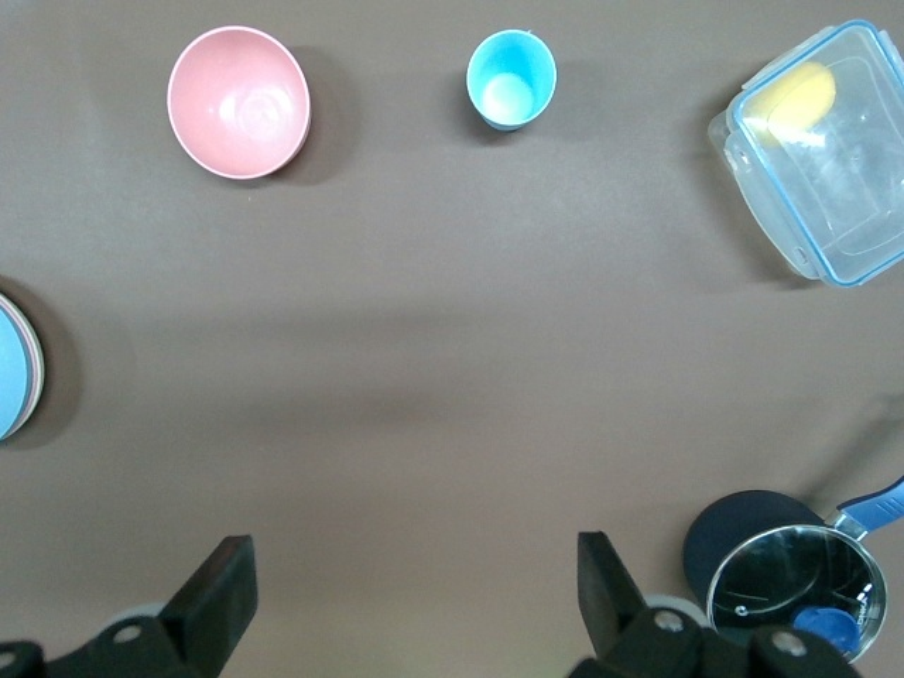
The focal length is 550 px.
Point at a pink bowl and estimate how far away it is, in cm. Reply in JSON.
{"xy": [238, 100], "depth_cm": 54.3}
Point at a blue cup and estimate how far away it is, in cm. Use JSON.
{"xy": [510, 78], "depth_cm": 53.2}
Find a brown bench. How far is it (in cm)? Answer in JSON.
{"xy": [454, 382], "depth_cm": 59.2}
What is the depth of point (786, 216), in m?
0.474
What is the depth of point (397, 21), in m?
0.534
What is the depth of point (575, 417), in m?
0.593
